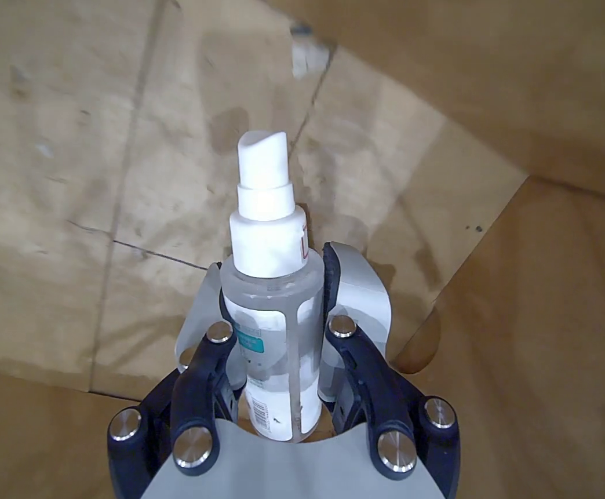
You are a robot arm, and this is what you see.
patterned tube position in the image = No patterned tube visible.
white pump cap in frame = True.
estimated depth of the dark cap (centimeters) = Not found.
